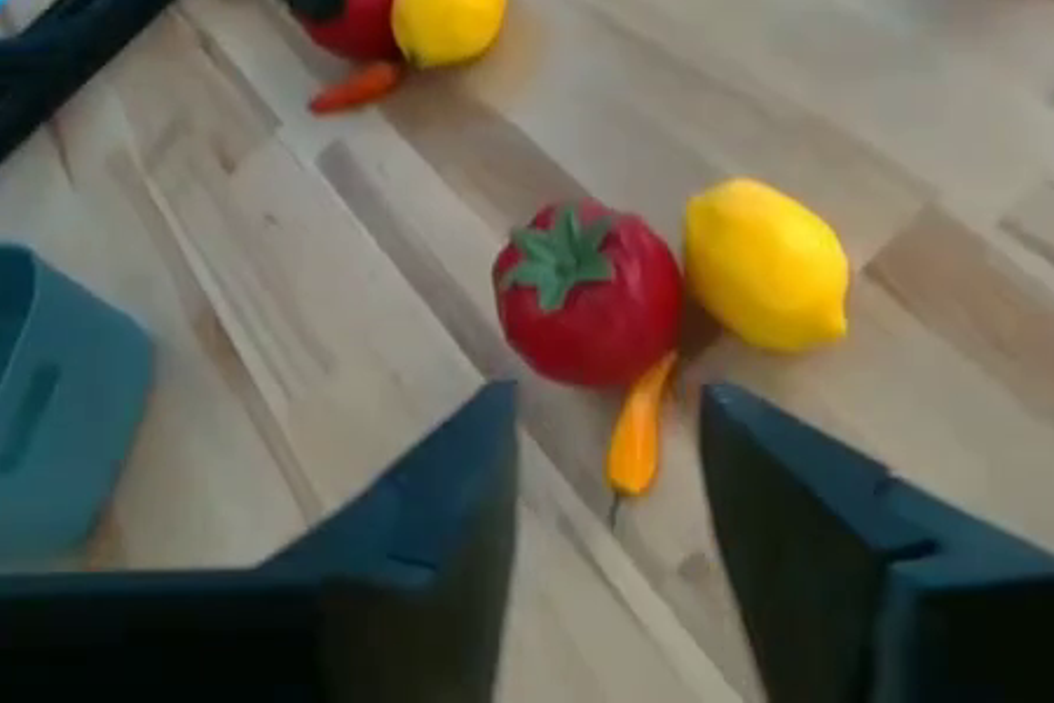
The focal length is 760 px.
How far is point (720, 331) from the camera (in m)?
0.289
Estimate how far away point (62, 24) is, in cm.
50.7
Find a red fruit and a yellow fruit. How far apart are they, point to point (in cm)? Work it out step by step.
Red fruit: pixel (586, 272), depth ≈ 24.6 cm
Yellow fruit: pixel (762, 249), depth ≈ 24.8 cm
Offset in the image plane ≈ 5.8 cm
Depth offset = 24.8 - 24.6 = 0.2 cm
Total distance = sqrt(offset in the image plane^2 + depth offset^2) = sqrt(5.8^2 + 0.2^2) = 5.8 cm
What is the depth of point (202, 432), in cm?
36.1
